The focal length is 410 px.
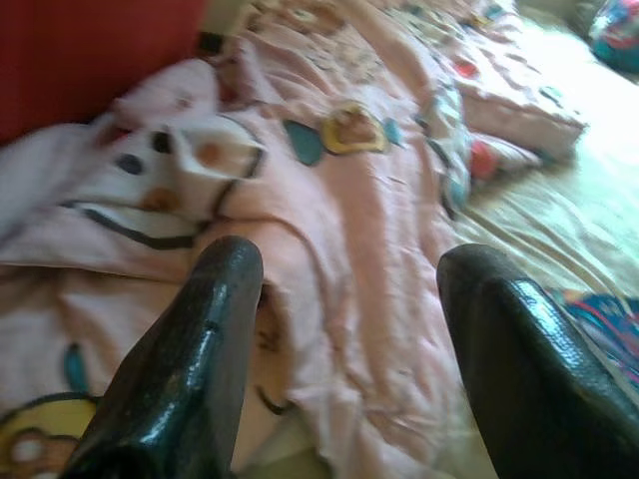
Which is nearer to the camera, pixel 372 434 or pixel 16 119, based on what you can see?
pixel 372 434

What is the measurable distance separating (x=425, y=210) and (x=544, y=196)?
0.265 meters

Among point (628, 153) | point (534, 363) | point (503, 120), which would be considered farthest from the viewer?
point (628, 153)

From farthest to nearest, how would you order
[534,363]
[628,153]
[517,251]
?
[628,153] → [517,251] → [534,363]

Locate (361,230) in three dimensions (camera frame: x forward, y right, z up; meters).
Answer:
(0.343, 0.039, 0.009)

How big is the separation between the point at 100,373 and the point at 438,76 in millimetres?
685

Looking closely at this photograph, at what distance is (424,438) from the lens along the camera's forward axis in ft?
0.948

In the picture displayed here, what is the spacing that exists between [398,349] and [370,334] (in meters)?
0.024

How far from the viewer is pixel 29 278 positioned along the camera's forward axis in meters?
0.254

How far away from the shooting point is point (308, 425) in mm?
271

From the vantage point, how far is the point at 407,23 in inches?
35.34

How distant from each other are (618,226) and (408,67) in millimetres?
410

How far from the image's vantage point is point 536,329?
0.208 feet

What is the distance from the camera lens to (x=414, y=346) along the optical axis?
0.315m

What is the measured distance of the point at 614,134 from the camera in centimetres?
77.3

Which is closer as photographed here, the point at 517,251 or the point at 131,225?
the point at 131,225

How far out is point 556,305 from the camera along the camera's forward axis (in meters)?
0.069

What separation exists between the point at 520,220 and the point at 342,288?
12.86 inches

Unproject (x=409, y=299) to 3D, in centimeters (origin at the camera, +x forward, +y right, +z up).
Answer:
(32.9, 7.7, -4.9)

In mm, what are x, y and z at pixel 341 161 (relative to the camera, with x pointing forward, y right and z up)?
(384, 25, 76)

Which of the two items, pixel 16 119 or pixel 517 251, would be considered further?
pixel 517 251

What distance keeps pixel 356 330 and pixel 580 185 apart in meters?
0.508

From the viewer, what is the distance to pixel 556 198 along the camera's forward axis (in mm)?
566
